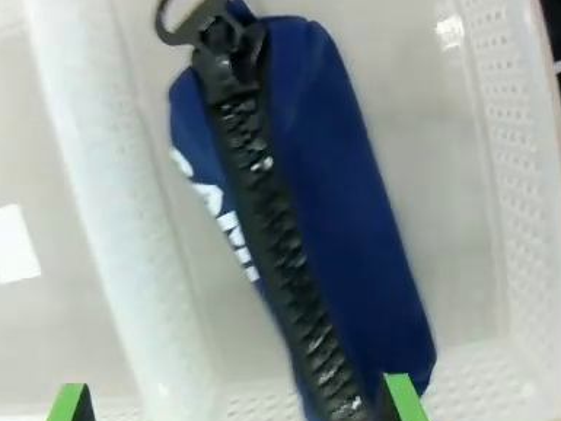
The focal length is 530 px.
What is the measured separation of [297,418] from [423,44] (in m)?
0.219

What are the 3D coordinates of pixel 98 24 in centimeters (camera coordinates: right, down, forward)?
(-9.4, -10.0, 25.7)

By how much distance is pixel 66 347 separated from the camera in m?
0.330

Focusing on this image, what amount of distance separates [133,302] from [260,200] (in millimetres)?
90

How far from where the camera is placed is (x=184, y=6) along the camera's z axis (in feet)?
0.891

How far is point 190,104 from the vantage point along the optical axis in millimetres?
214

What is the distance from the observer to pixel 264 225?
0.210 m

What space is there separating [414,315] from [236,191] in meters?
0.125

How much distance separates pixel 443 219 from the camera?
29.2cm

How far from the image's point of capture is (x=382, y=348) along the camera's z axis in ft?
0.799

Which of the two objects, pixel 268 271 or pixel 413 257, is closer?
pixel 268 271

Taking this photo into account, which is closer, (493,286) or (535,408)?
(535,408)

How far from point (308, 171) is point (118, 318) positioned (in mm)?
115

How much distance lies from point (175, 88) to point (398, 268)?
0.464 ft

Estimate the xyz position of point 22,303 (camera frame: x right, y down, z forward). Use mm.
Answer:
(-175, 62, 326)

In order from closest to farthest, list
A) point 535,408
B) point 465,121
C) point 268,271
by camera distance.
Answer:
point 268,271 → point 535,408 → point 465,121

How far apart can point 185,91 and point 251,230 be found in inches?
2.52

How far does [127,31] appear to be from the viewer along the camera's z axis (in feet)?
0.916

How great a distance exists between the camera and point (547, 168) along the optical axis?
0.710ft

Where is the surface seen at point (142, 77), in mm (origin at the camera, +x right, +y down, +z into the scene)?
(-77, -76, 285)

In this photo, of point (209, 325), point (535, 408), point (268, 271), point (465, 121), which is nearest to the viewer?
point (268, 271)

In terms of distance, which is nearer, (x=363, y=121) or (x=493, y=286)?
(x=363, y=121)

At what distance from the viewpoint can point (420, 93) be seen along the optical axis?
277mm
